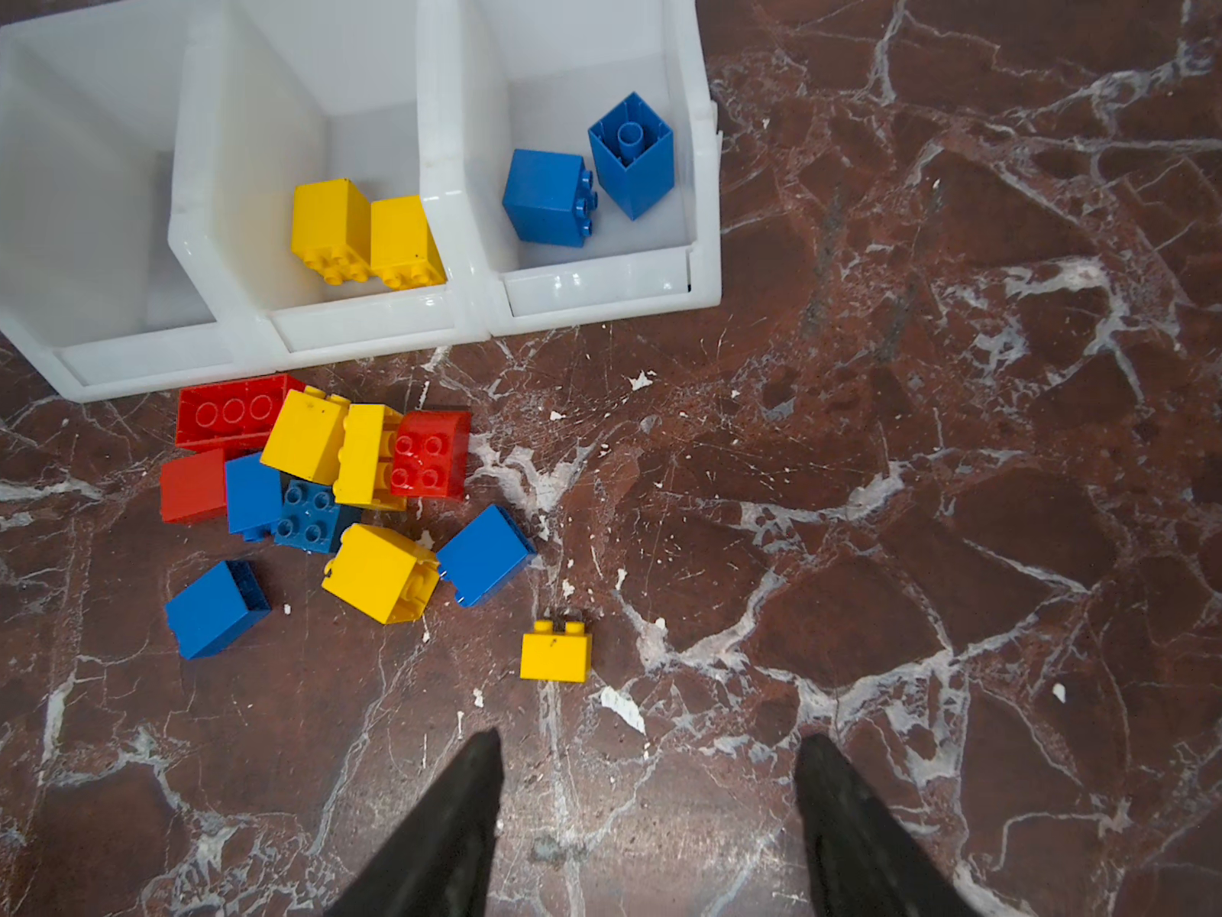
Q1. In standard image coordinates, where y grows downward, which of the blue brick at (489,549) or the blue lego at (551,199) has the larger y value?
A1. The blue brick

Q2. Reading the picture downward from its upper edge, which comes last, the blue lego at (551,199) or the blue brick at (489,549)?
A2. The blue brick

